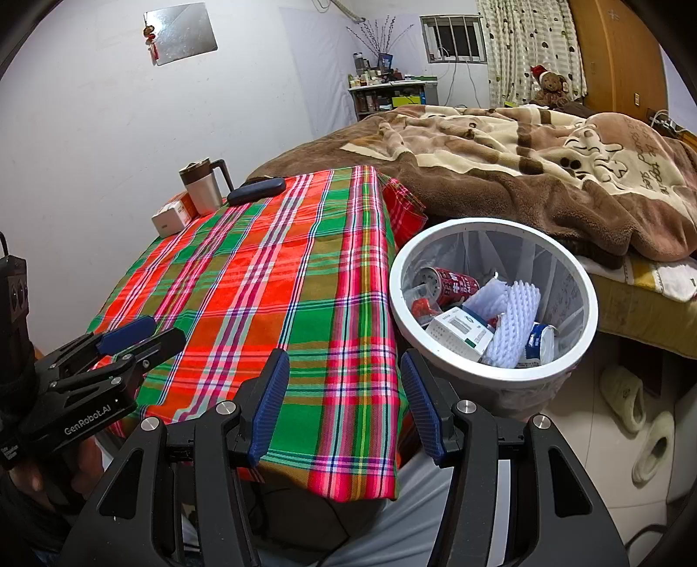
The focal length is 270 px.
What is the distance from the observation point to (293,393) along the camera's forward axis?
0.21 m

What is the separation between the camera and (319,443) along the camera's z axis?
17.6cm

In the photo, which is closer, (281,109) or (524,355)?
(524,355)

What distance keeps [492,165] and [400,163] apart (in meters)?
0.29

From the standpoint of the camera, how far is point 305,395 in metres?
0.21

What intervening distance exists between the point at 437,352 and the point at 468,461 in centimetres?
15.7

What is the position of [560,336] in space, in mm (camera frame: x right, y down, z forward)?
(269, 58, 243)

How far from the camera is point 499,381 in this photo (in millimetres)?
172

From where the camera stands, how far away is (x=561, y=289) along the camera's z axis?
256mm

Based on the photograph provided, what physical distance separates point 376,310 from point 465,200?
0.39 m

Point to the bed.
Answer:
(523, 175)

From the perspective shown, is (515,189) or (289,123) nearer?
(515,189)

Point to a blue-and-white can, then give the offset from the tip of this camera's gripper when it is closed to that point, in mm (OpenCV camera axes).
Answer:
[540, 345], offset (198, 20, 80)

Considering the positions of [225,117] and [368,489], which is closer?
[368,489]

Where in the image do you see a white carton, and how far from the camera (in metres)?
(460, 334), 0.212 metres

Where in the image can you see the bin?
[584,314]

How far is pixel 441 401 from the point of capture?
7.9cm

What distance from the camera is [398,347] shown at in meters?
0.24

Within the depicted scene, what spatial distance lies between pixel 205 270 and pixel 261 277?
0.411 feet

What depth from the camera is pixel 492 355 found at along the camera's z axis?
210 mm

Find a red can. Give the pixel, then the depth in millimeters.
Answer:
(453,286), 289 millimeters

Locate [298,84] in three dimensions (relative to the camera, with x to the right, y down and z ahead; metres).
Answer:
(-0.308, -1.454, 1.492)
